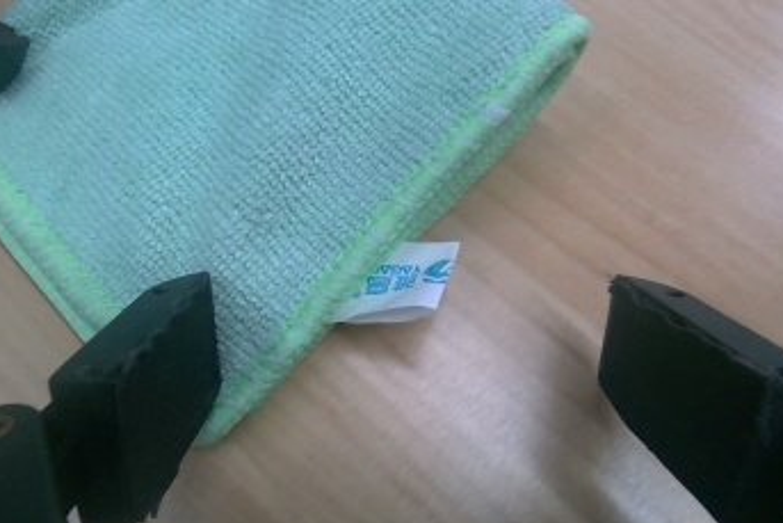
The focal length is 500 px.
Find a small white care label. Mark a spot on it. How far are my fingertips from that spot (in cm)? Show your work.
Where the fingertips would meet: pixel (406, 302), depth ≈ 11.2 cm
Small white care label: pixel (396, 298), depth ≈ 9.0 cm
Forward = object depth − fingertip depth = 9.0 − 11.2 = -2.2 cm
Right of the fingertips ≈ -0.4 cm
Down from the fingertips ≈ -0.2 cm
Distance = √(forward² + right² + down²) = √((-2.2)² + (-0.4)² + (-0.2)²) = 2.2 cm
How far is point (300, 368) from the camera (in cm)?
10.6
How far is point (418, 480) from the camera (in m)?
0.097
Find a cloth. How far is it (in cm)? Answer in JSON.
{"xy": [238, 140], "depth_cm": 9.9}
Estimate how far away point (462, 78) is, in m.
0.095
